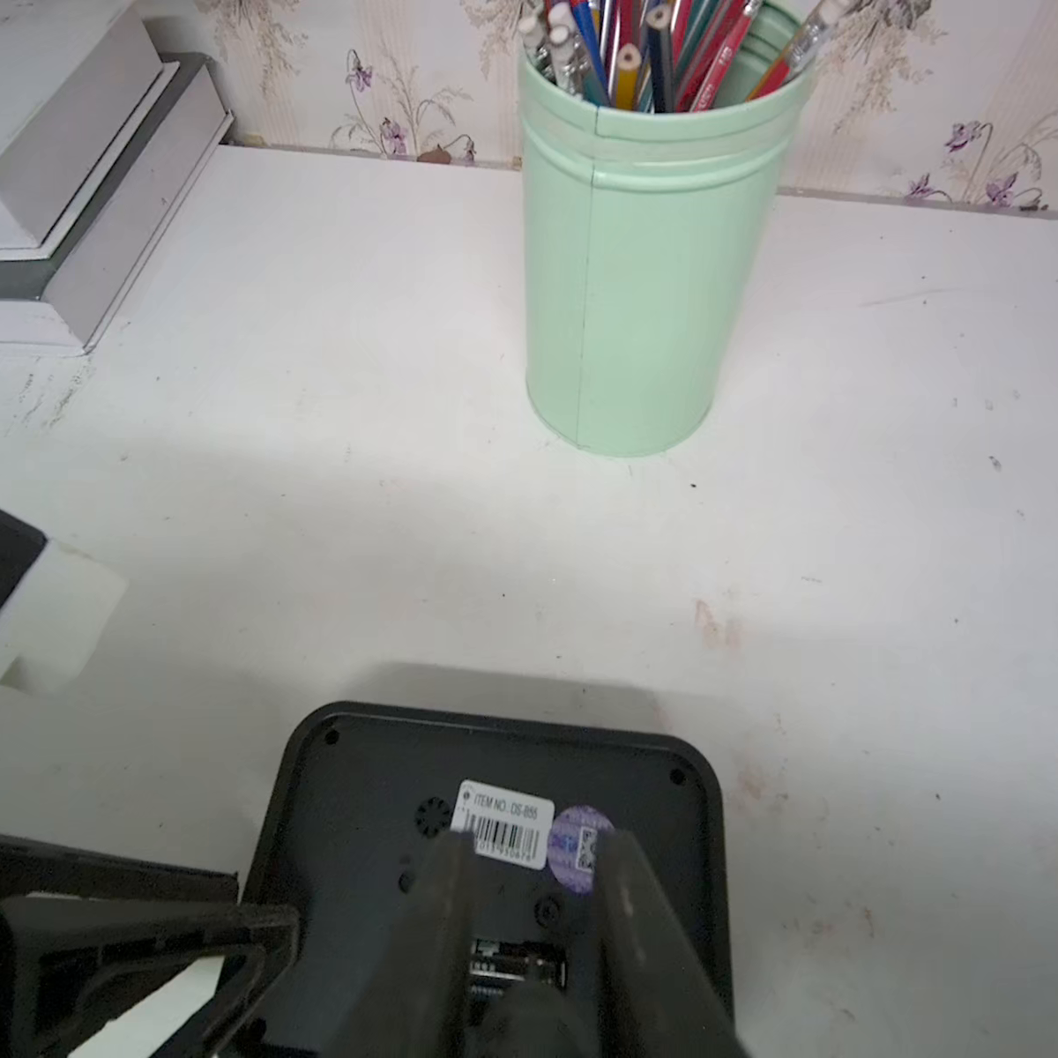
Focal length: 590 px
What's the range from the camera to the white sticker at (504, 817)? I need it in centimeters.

around 19.4 centimeters

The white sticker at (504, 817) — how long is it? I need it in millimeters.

around 31 millimeters

